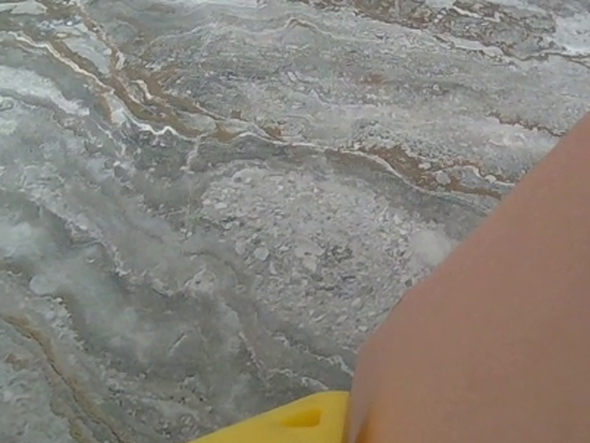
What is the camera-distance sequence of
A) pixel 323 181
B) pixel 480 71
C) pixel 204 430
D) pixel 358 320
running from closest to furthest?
pixel 204 430 < pixel 358 320 < pixel 323 181 < pixel 480 71

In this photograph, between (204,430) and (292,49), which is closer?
(204,430)

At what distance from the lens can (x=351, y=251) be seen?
0.16m

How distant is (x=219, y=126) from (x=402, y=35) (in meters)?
0.09

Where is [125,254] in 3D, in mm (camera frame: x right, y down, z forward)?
(-42, 8, 148)

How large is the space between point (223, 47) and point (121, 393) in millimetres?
127

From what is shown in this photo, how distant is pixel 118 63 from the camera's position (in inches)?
7.61

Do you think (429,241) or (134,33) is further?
(134,33)

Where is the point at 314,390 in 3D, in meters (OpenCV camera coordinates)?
(0.005, 0.038, 0.132)

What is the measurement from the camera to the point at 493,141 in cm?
19.4

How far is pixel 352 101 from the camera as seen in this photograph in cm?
19.7

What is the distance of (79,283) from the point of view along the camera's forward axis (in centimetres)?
14.2

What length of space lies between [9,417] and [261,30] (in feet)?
0.50

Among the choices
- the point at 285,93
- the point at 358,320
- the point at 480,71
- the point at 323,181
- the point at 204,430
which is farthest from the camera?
the point at 480,71

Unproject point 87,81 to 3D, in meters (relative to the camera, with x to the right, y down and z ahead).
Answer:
(-0.064, -0.044, 0.186)

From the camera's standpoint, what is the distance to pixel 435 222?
16.8 cm

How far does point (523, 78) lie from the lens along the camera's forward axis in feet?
0.73

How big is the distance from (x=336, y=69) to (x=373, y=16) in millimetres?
43

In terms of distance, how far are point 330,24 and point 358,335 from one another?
0.13 m

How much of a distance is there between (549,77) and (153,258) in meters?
0.17

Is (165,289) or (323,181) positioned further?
(323,181)

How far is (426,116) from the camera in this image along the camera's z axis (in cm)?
19.8

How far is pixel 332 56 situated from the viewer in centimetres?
21.2
